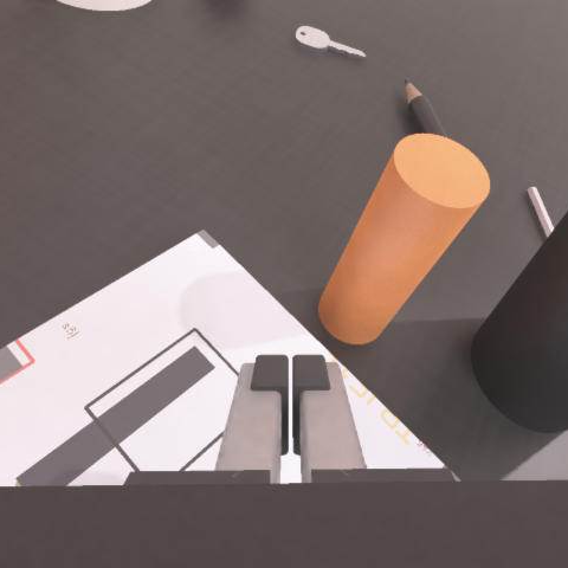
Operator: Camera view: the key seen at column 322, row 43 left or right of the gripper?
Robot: Right
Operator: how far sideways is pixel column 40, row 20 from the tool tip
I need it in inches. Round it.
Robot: 6 inches left
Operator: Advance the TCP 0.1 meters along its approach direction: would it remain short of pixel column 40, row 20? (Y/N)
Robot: Y
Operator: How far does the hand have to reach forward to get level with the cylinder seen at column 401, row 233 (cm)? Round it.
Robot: About 4 centimeters
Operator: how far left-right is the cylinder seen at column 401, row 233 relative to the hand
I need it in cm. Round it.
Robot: 3 centimeters right
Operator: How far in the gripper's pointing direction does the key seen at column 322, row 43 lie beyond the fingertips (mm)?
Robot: About 239 millimeters
